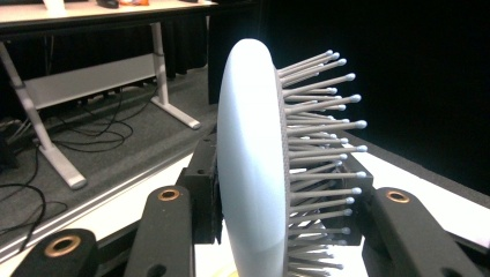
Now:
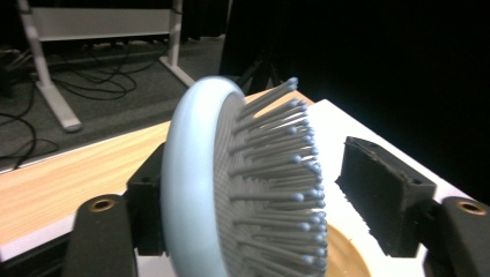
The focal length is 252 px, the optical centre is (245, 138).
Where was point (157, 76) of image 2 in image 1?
[152, 117]
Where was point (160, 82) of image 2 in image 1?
[155, 122]
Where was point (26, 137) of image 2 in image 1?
[35, 203]
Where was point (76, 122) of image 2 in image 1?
[81, 179]
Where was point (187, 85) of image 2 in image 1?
[181, 120]
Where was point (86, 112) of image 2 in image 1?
[88, 166]
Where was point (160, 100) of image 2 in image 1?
[157, 140]
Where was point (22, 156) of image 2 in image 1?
[34, 222]
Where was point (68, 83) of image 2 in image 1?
[68, 142]
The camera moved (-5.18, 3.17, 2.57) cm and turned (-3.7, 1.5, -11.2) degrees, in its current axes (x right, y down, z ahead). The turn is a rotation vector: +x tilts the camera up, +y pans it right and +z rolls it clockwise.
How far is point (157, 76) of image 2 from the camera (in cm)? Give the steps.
Same point in image 1: (152, 117)
Lens distortion: small
Corrected for the turn = (152, 117) rotated by (3.7, -1.5, 11.2) degrees = (151, 82)
Shift in x = 151 - 157 = -6 px, too small to triangulate
Depth ≈ 161.8 cm
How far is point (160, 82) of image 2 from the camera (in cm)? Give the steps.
Same point in image 1: (155, 122)
Lens distortion: small
Corrected for the turn = (155, 122) rotated by (3.7, -1.5, 11.2) degrees = (153, 87)
Shift in x = 153 - 160 = -7 px, too small to triangulate
Depth ≈ 157.8 cm
